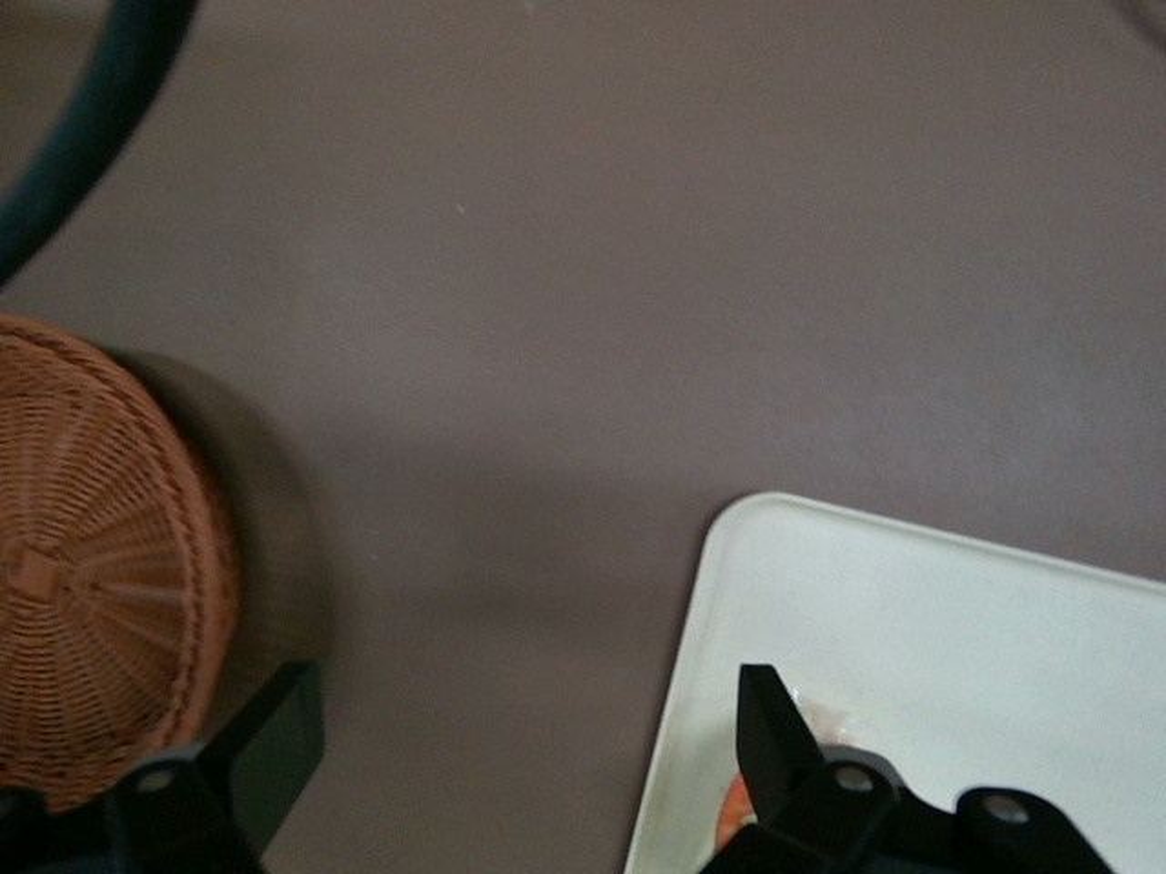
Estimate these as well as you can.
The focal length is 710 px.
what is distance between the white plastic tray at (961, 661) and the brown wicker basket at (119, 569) About 452 mm.
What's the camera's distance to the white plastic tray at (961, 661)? About 338 mm.
